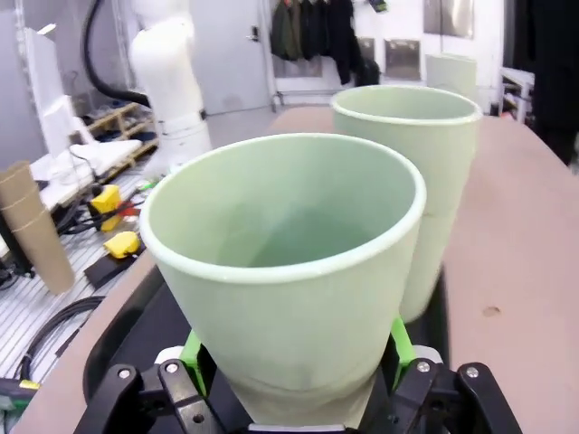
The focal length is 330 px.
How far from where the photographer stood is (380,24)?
310.5 centimetres

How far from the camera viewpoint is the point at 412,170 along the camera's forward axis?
90 mm

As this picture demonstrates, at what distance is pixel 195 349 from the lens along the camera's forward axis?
0.358ft

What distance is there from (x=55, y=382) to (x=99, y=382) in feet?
0.17

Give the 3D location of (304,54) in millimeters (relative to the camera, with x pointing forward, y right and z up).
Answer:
(3433, 149, 1998)

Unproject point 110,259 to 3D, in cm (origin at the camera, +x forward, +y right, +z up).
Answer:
(55.6, -34.2, -6.0)

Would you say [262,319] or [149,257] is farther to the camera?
[149,257]

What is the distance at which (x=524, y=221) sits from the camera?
319 mm

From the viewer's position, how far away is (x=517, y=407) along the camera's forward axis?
0.520 feet

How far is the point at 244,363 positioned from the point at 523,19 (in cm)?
414.9

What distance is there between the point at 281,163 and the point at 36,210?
523 mm

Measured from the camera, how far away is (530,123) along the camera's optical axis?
2.15 metres

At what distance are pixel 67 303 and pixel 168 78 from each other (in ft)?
1.51

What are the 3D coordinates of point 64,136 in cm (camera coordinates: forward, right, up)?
(75.0, -64.4, 26.0)

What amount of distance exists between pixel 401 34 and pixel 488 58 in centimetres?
105.7

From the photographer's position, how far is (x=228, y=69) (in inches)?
150.80

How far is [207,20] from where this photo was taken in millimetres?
3453

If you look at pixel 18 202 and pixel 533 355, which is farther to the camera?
pixel 18 202

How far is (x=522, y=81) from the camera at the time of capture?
205.7 cm

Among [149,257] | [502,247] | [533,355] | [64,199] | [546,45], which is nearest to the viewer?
[533,355]

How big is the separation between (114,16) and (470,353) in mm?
3892

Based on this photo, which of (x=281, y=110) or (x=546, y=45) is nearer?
(x=546, y=45)

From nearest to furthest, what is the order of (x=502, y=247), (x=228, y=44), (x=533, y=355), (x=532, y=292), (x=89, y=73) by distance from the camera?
(x=533, y=355)
(x=532, y=292)
(x=502, y=247)
(x=89, y=73)
(x=228, y=44)
